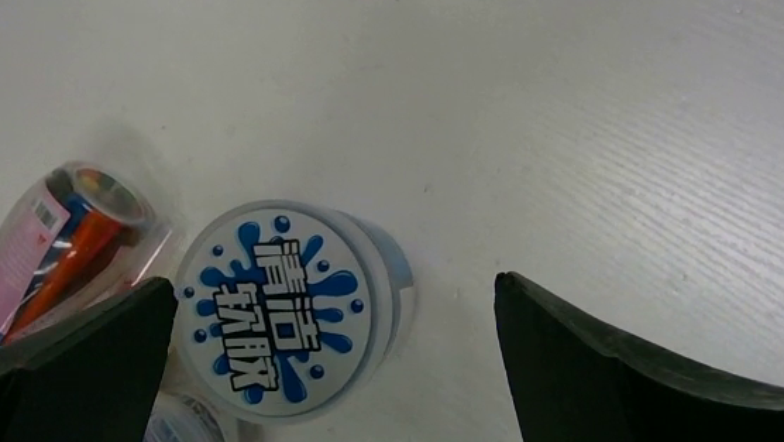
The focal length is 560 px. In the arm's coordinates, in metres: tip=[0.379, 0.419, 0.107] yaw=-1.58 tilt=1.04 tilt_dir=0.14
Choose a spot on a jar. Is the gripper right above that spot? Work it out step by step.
Jar: pixel (333, 297)
Spot straight below the gripper: (337, 286)
Offset right in the image ≈ -0.001 m
Offset up in the image ≈ -0.003 m
Image right, in the arm's axes = (cos(yaw), sin(yaw)) = (cos(-1.58), sin(-1.58)) = (-0.009, -1.000)
Image up, in the arm's axes = (-sin(yaw), cos(yaw)) = (1.000, -0.009)
Move = offset right × image right + offset up × image up = -0.001 × (-0.009, -1.000) + (-0.003) × (1.000, -0.009) = (-0.003, 0.001) m
Goal = tip + move = (0.379, 0.419) + (-0.003, 0.001) = (0.376, 0.420) m
Length of the move = √((-0.003)² + 0.001²) = 0.003 m
Lined up (within 0.02 m)? 0.003 < 0.02, so yes
